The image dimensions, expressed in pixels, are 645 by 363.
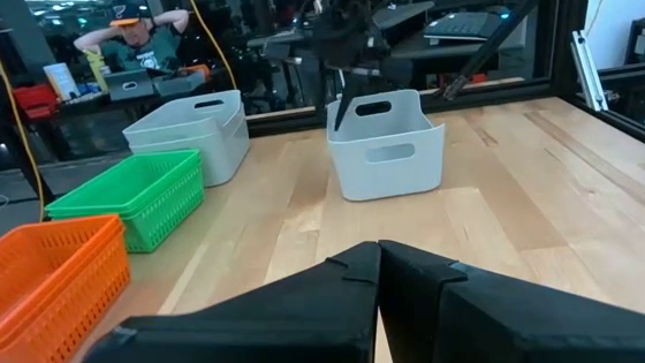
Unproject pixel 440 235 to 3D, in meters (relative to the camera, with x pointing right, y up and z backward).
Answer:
(0.119, -0.054, -0.368)

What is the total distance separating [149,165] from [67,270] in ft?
0.866

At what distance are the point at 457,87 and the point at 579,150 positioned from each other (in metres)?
0.257

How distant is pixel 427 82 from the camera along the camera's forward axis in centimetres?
88.5

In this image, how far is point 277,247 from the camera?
0.409 metres

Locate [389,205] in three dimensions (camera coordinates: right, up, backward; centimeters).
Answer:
(8.0, -2.9, -43.9)

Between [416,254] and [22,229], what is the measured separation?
0.466 meters

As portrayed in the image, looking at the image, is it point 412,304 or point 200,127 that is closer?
point 412,304

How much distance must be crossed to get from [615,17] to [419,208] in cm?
222.3

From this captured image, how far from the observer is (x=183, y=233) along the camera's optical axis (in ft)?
1.565

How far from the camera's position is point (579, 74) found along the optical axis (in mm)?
598

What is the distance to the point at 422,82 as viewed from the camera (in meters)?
0.887

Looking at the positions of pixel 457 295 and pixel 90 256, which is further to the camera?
pixel 90 256

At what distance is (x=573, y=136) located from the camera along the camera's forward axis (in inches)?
19.98

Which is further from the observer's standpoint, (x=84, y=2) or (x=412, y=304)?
(x=84, y=2)

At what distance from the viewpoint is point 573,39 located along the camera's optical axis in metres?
0.612

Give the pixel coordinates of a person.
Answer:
(134, 35)

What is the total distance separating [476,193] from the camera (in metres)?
0.425
